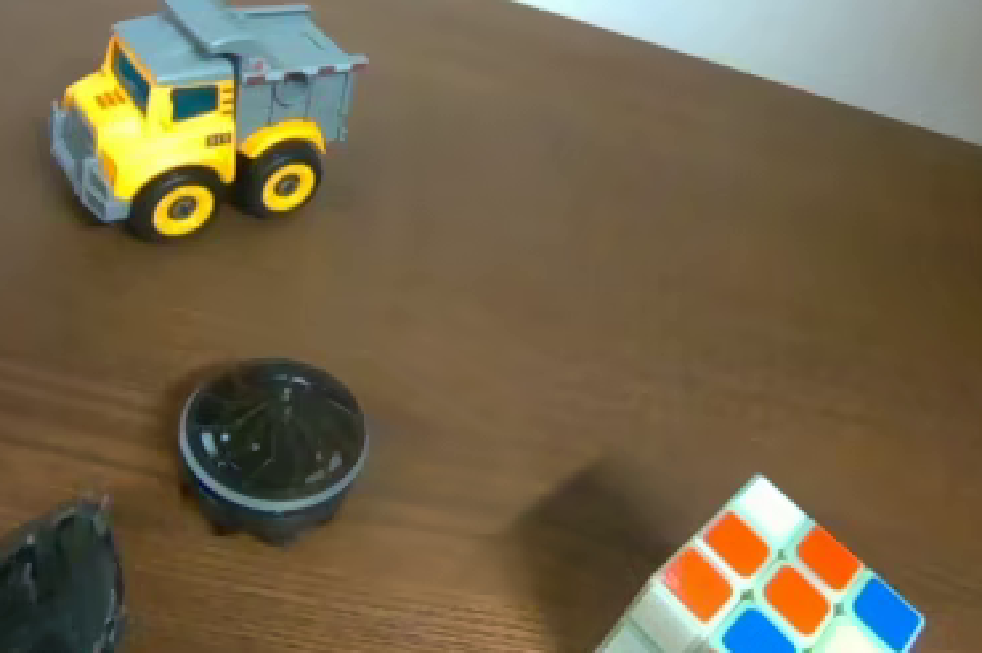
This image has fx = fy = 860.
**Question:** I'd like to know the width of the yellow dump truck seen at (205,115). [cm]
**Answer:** Around 9.1 cm across.

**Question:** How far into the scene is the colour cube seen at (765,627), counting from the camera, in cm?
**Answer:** 20.5 cm, roughly.

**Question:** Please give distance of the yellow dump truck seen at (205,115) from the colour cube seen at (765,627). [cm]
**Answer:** It comes to 23.9 cm.

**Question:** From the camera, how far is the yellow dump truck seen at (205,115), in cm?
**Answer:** It's about 30.3 cm away.

